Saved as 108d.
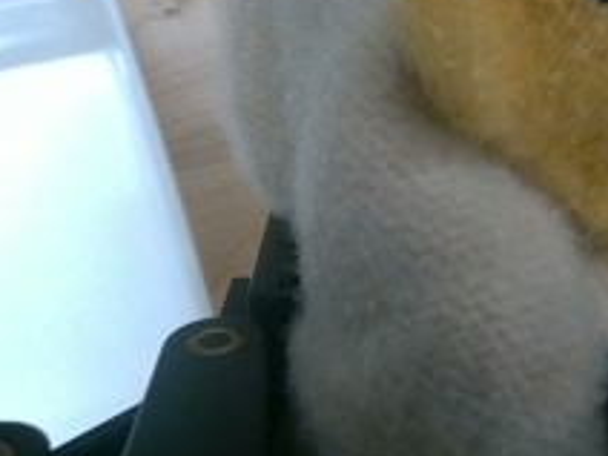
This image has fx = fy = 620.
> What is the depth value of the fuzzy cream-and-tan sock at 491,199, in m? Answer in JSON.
{"estimate_m": 0.058}
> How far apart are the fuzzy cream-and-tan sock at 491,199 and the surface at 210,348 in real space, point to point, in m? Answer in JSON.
{"estimate_m": 0.042}
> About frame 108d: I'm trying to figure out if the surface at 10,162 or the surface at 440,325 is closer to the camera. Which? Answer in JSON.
{"estimate": "surface at 440,325"}
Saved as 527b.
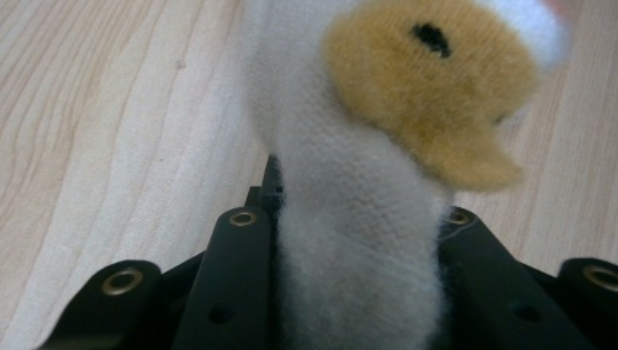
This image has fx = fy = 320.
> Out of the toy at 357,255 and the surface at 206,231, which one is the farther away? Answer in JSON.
{"estimate": "surface at 206,231"}
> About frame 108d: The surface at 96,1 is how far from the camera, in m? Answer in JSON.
{"estimate_m": 0.251}
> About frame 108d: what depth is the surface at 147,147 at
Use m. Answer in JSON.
{"estimate_m": 0.248}
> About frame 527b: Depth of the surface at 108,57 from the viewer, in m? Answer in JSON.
{"estimate_m": 0.129}
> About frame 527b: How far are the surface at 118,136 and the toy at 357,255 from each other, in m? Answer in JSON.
{"estimate_m": 0.106}
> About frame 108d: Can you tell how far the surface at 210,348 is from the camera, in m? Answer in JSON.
{"estimate_m": 0.082}
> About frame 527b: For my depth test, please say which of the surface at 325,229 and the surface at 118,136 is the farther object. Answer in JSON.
{"estimate": "surface at 118,136"}
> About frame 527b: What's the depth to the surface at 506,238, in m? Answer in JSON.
{"estimate_m": 0.118}
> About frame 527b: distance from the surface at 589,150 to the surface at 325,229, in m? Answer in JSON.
{"estimate_m": 0.130}
